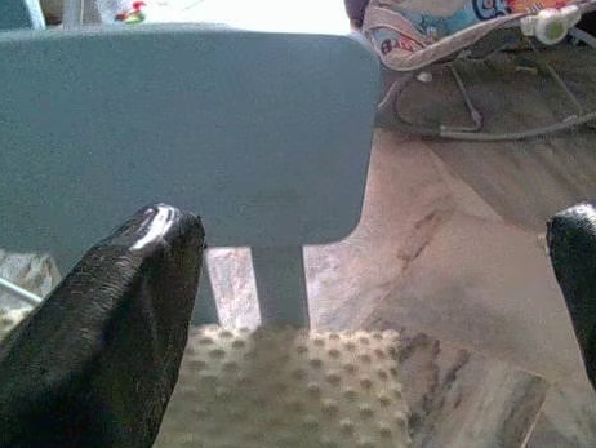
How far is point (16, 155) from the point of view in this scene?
0.42 m

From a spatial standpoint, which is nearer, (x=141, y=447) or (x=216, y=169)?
(x=141, y=447)

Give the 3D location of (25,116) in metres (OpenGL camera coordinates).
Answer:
(-0.200, 0.079, -0.397)

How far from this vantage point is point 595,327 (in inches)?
3.27

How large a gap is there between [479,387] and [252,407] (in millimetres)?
535

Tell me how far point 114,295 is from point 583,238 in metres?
0.07

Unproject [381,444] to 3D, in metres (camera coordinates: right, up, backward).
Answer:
(0.060, -0.156, -0.380)

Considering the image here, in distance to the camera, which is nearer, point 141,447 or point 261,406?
point 141,447

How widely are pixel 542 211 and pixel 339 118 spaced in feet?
2.66

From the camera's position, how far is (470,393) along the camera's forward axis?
0.82m

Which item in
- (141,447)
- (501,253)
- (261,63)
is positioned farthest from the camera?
(501,253)

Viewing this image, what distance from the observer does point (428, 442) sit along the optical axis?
778 millimetres

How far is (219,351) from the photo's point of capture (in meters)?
0.45

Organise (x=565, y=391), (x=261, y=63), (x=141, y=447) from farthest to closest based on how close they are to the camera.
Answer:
1. (x=565, y=391)
2. (x=261, y=63)
3. (x=141, y=447)

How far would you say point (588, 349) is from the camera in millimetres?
86

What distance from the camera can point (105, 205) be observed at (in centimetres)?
44.0

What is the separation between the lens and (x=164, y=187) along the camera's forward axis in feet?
1.39

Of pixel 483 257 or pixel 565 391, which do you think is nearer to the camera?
pixel 565 391

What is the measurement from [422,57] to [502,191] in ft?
1.09

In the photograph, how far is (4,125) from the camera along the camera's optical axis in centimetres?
40.4

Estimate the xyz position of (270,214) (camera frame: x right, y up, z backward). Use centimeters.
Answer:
(-2.2, 0.8, -43.2)

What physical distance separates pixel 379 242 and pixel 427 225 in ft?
0.35
